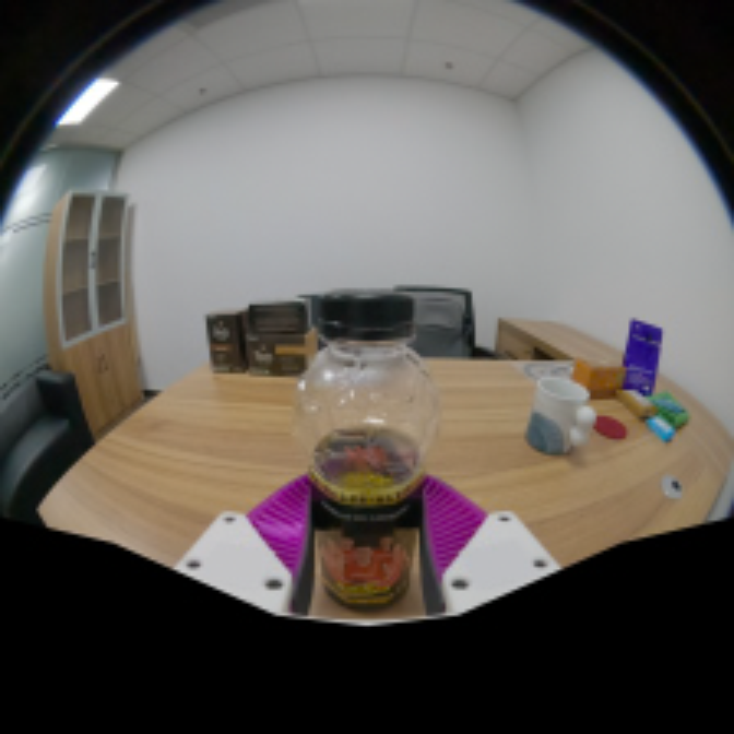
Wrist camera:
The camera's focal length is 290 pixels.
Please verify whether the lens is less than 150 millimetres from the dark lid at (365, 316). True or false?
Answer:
True.
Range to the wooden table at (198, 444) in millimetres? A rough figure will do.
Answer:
About 370 millimetres.
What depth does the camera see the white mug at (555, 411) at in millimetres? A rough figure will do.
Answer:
About 328 millimetres.
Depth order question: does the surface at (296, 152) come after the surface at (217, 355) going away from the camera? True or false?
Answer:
True.
